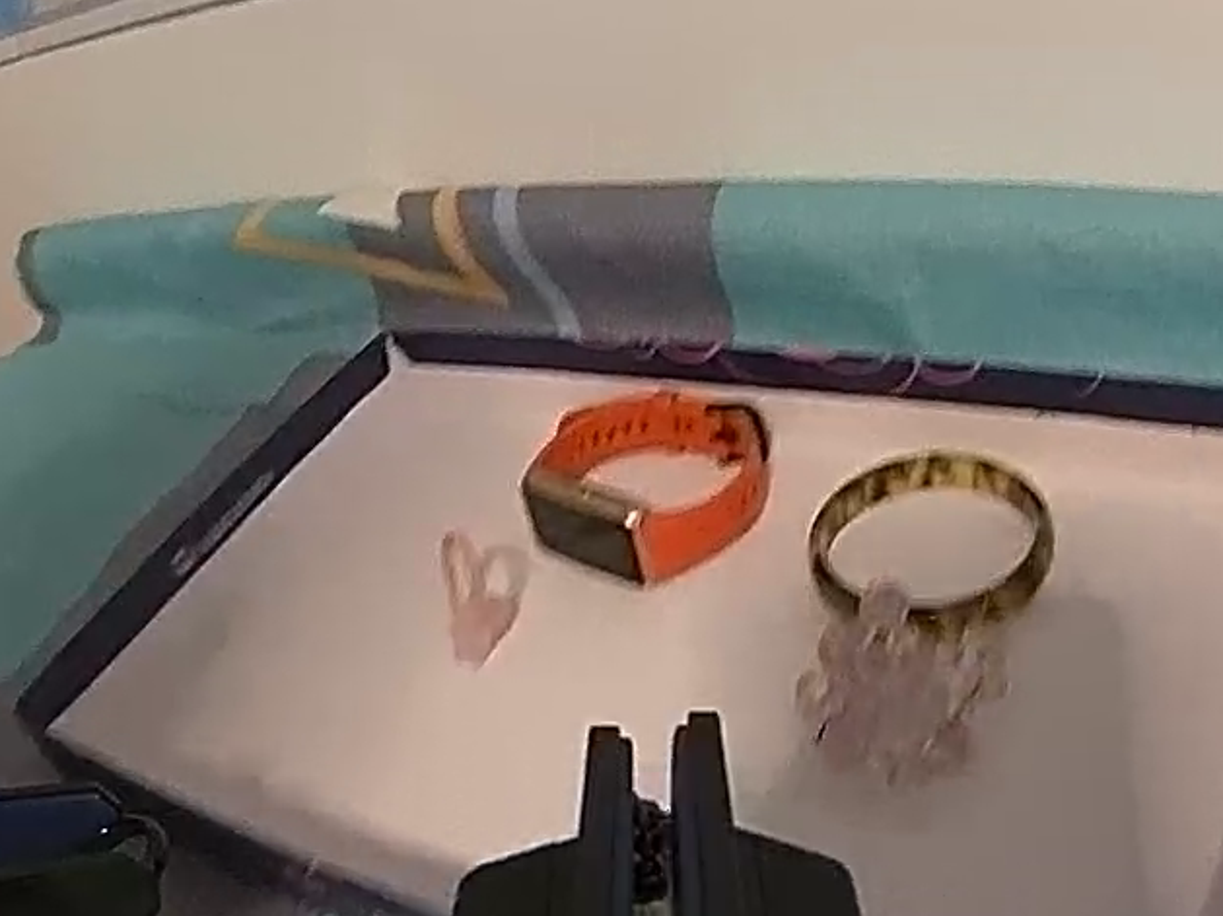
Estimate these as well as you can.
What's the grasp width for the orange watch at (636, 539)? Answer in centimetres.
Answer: 6.5 centimetres
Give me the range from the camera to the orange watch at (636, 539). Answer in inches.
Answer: 11.8 inches
